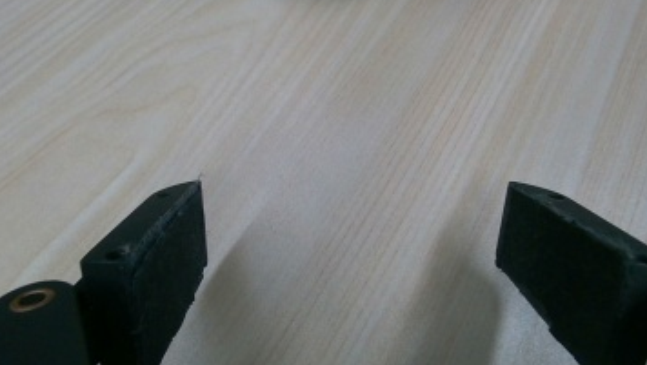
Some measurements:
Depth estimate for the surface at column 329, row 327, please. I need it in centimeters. 10.3 centimeters
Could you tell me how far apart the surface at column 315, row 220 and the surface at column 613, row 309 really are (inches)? 2.9 inches
